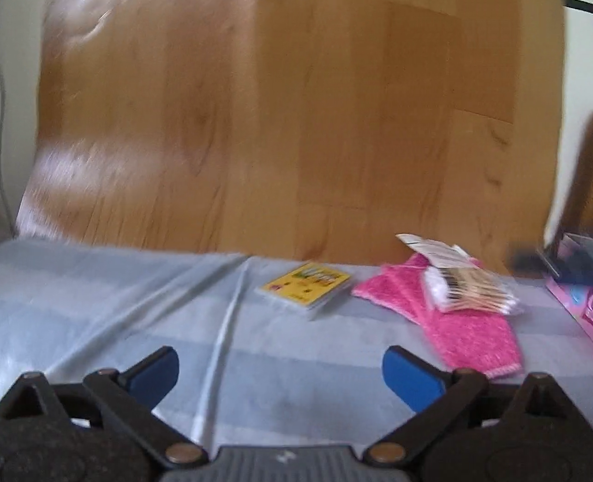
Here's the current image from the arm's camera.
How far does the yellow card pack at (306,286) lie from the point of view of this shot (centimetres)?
29.1cm
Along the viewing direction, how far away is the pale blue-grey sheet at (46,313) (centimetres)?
22.5cm
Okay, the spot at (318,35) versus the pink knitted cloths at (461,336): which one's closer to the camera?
The pink knitted cloths at (461,336)
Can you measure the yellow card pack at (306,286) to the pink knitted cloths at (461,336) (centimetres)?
13.7cm
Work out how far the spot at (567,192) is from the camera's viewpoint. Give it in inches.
14.7in
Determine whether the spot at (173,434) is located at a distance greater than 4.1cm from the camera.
Yes
